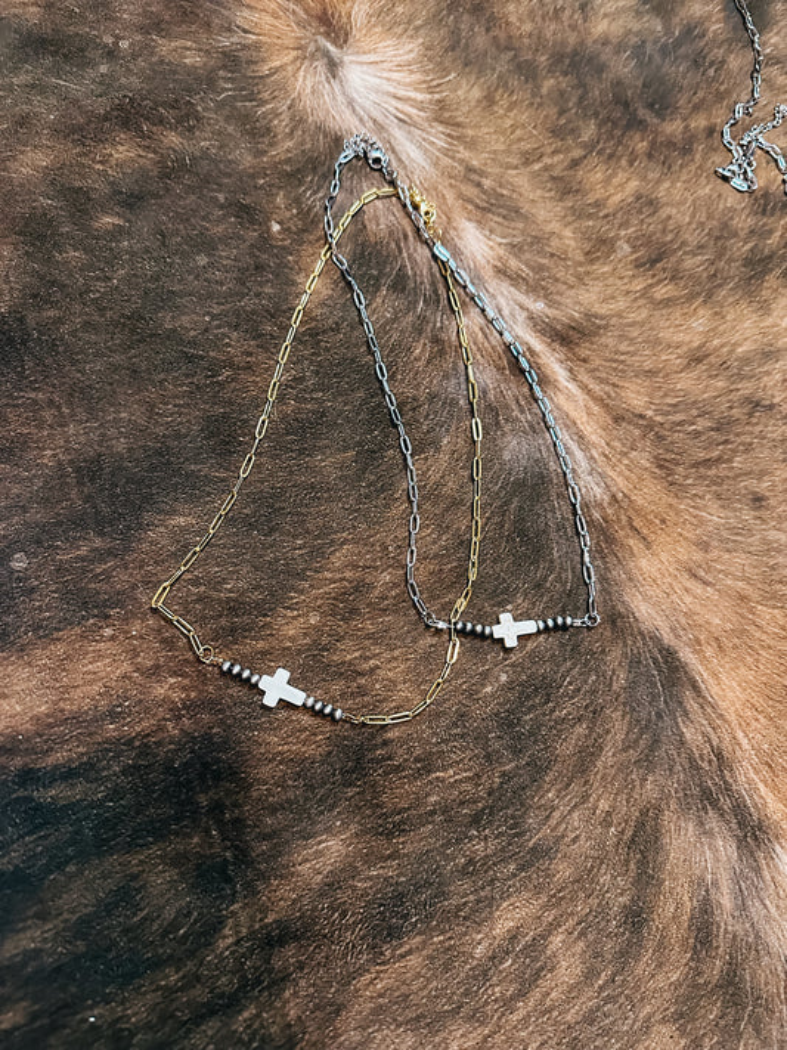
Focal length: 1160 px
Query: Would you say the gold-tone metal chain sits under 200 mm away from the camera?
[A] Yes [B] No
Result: [B]
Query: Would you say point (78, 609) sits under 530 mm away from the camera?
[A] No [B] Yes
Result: [B]
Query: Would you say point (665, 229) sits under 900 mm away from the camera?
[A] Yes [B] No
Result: [A]
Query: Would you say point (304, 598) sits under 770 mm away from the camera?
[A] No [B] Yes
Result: [B]
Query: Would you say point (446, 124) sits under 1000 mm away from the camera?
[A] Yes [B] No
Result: [A]
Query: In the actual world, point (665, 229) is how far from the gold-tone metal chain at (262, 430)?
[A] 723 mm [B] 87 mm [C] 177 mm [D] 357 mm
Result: [C]
